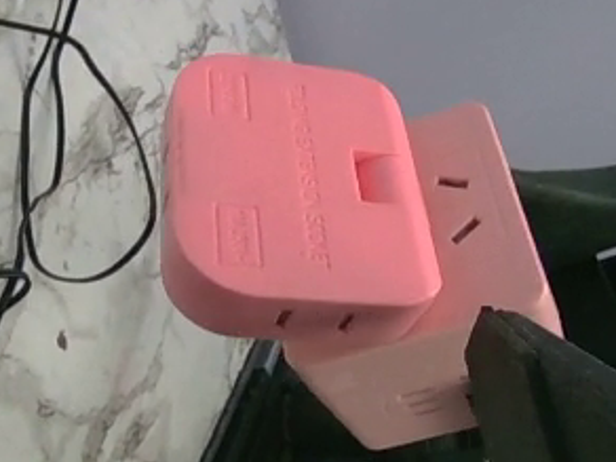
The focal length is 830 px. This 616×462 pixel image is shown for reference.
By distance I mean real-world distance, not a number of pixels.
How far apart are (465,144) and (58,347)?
0.25 m

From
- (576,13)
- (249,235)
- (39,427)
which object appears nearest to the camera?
(249,235)

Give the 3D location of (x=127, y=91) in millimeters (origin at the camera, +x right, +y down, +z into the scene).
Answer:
(-104, -80, 472)

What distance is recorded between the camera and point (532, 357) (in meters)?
0.12

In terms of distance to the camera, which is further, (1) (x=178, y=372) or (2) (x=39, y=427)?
(1) (x=178, y=372)

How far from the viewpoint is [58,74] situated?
1.307 ft

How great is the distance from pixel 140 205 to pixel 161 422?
12.3cm

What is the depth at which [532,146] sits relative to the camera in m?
0.78

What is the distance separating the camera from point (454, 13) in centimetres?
74.3

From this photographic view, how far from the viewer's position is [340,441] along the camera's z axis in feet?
1.96

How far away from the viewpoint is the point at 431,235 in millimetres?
185

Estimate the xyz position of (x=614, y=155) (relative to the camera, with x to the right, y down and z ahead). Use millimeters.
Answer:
(282, -70, 770)

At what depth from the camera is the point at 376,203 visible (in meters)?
0.17

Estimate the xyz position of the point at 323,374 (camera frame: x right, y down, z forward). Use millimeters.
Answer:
(3, 32, 184)

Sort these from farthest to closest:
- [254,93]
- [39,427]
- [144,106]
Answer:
[144,106], [39,427], [254,93]

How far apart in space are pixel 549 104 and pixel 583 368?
0.69 metres

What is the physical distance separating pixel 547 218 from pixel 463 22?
522 millimetres

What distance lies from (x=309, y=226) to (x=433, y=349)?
1.62 inches

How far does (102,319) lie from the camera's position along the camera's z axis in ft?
1.37

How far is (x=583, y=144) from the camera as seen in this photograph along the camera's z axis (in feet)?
2.53

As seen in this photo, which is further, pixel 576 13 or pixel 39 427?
pixel 576 13

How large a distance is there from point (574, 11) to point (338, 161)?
61.4cm
